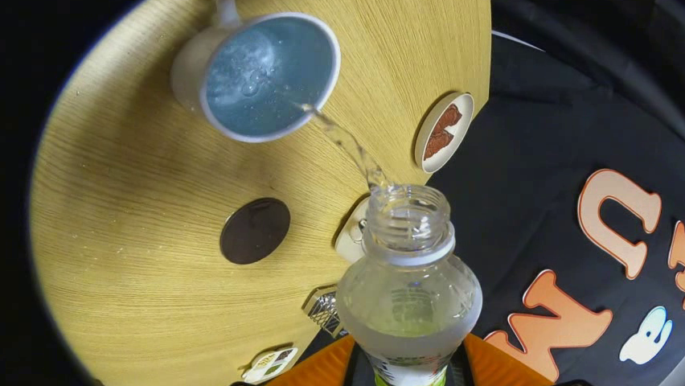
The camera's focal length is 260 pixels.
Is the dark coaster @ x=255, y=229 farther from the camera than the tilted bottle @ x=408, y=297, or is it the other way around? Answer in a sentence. Comparing how far the dark coaster @ x=255, y=229 and the tilted bottle @ x=408, y=297 are from the camera, the farther is the dark coaster.
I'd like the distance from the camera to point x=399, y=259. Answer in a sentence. From where the picture was taken, point x=399, y=259 is about 78 millimetres away.
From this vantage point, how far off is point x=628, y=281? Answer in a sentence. Point x=628, y=281 sits 329 millimetres from the camera.
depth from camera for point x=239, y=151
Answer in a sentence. Measured from the camera, point x=239, y=151 is 203 millimetres away.
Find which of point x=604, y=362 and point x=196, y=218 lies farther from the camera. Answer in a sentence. Of the pair point x=604, y=362 and point x=196, y=218, the one farther out is point x=604, y=362.
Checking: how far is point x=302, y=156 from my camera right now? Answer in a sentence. In this image, the depth of point x=302, y=156 is roughly 264 millimetres.
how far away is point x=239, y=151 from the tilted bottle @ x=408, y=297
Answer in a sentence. The distance separating the tilted bottle @ x=408, y=297 and point x=239, y=151 is roughly 181 millimetres.
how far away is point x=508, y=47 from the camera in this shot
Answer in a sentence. The distance between the lens and point x=508, y=47 is 676 millimetres.
